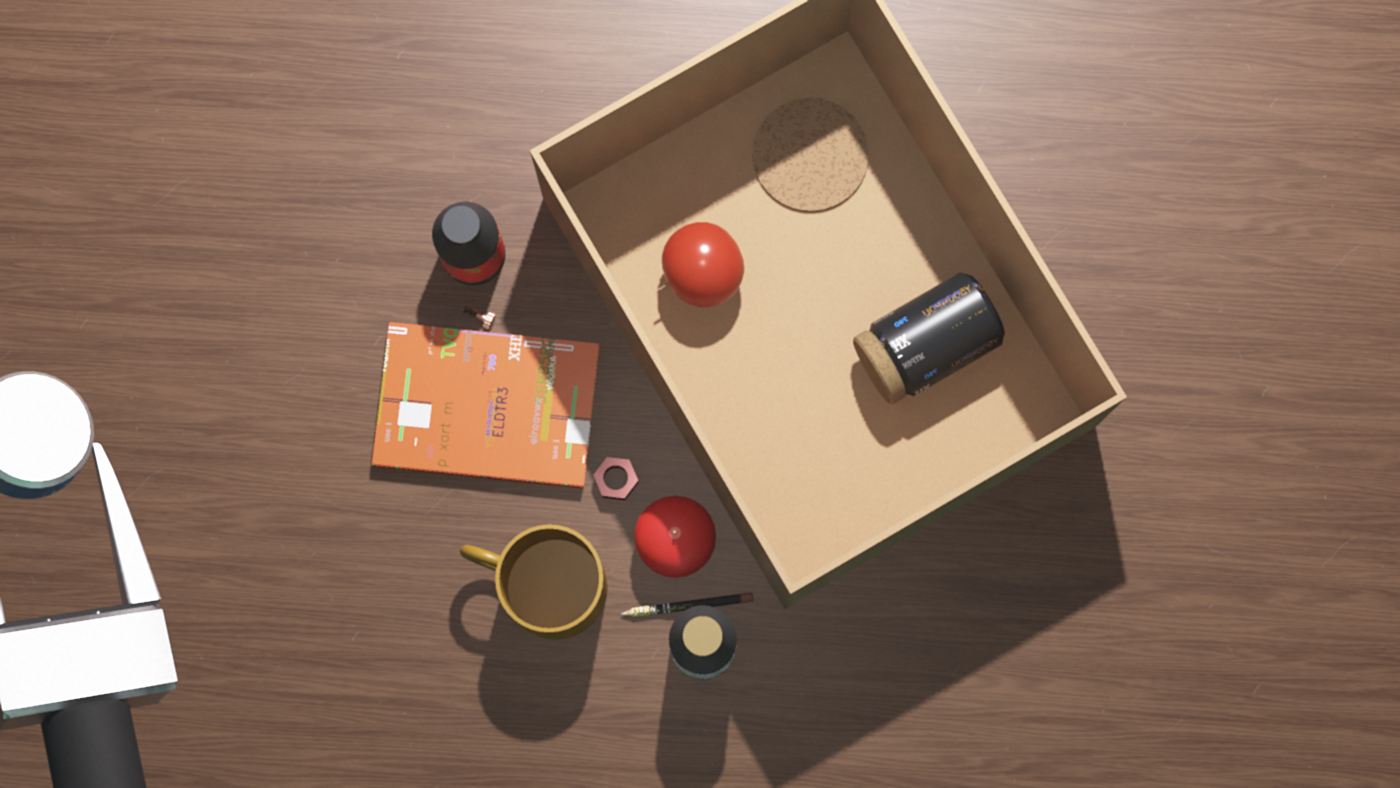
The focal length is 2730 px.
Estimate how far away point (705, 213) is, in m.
2.29
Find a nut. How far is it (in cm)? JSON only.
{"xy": [606, 468], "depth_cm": 224.1}
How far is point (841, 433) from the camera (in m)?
2.26
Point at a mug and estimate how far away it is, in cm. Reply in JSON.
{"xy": [547, 580], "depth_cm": 224.1}
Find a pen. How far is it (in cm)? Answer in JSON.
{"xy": [689, 604], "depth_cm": 223.4}
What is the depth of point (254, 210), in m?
2.29
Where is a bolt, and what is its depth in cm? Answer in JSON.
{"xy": [480, 316], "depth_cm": 226.7}
